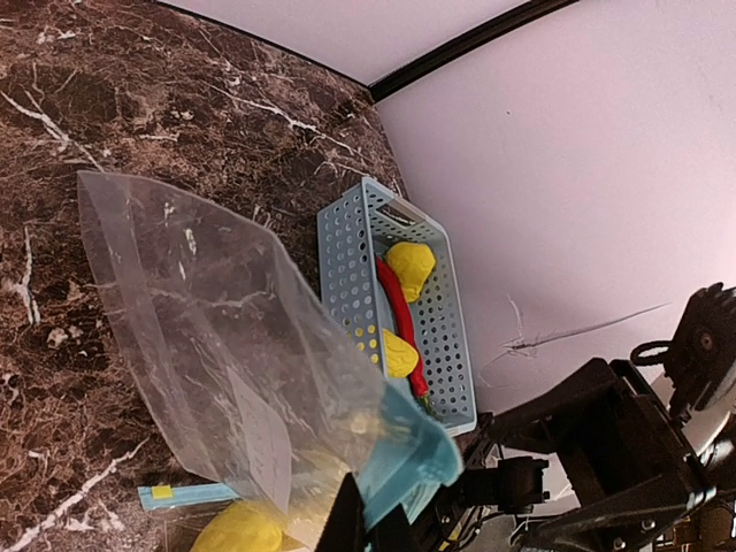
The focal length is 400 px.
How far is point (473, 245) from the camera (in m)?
0.746
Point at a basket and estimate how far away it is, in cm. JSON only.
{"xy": [346, 275], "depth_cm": 42.3}
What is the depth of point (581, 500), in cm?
17.4
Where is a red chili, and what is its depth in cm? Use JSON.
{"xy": [422, 385], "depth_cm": 52.4}
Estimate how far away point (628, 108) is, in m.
0.542
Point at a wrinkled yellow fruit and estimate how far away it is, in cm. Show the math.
Pixel: (412, 261)
Edge pixels: (401, 241), (423, 284)
Size in pixels = √((423 - 401)² + (284 - 241)²) = 48 px
Actual size ≈ 6.8 cm
Distance from the camera = focal length · actual size / size in pixels = 400 · 6.8 / 48 = 56.7 cm
